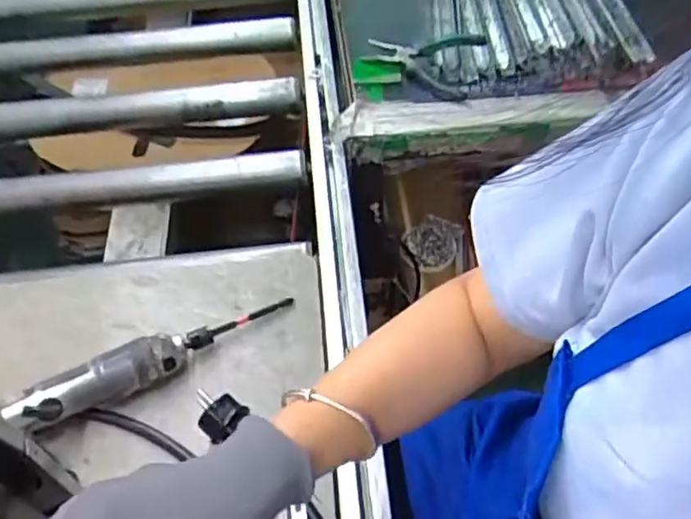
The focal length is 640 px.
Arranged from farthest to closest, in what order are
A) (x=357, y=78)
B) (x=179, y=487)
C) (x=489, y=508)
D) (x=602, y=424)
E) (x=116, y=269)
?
1. (x=357, y=78)
2. (x=116, y=269)
3. (x=489, y=508)
4. (x=179, y=487)
5. (x=602, y=424)

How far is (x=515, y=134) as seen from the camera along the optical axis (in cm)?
76.1

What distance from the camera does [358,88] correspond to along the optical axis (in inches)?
31.15

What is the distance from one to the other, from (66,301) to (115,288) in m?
0.049

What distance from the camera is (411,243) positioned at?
111.4cm

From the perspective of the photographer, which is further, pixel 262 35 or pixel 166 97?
pixel 262 35

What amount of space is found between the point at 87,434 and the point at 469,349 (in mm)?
346

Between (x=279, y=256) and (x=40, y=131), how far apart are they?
45.7cm

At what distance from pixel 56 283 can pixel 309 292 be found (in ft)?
0.867

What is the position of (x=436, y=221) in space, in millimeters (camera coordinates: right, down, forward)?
(161, -66, 1123)

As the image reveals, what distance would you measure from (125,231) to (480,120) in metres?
0.579

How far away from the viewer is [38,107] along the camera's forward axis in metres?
0.857

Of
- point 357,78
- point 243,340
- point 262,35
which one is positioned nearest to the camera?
point 243,340

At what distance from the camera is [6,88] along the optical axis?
3.581 feet

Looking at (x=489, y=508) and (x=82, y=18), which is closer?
(x=489, y=508)

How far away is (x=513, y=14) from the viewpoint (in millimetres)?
817

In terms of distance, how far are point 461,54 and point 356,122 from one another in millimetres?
171

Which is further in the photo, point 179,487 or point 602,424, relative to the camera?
point 179,487

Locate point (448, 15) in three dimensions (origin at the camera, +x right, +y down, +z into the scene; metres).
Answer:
(0.139, -0.329, 0.857)

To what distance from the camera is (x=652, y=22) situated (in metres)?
1.067

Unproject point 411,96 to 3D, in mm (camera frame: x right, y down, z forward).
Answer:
(81, -198, 775)

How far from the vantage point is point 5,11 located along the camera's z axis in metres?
1.094

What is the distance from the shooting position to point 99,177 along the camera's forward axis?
0.780m
